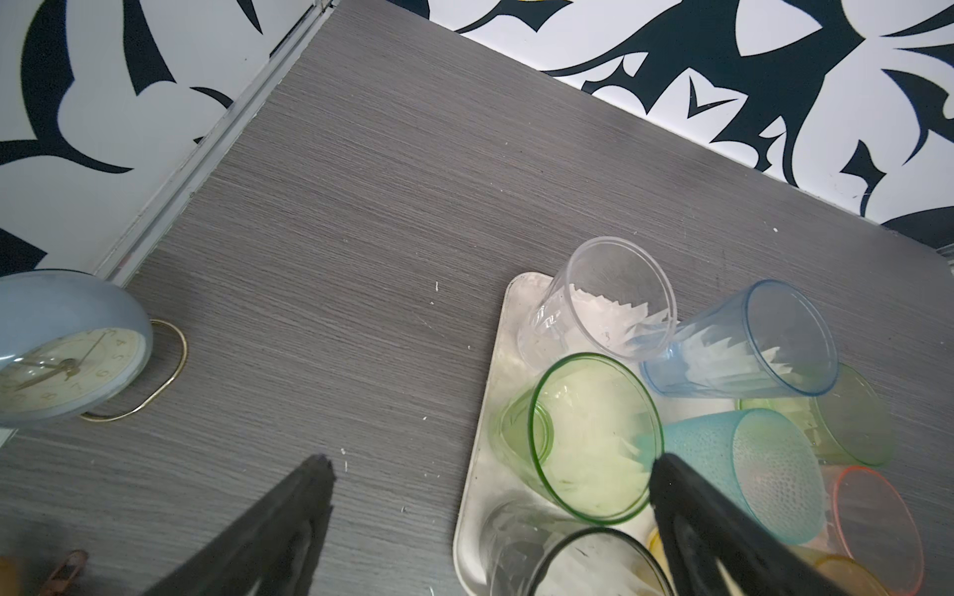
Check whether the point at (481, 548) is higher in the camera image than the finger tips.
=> No.
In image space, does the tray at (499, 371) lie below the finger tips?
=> No.
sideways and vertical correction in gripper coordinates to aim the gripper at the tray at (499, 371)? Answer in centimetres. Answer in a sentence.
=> Aligning the claw with the tray at (499, 371) in the gripper's own frame takes 1.3 cm to the right and 12.4 cm down.
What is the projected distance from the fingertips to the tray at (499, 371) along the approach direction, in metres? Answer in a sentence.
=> The remaining forward travel before the fingers are even with the tray at (499, 371) is 0.189 m.
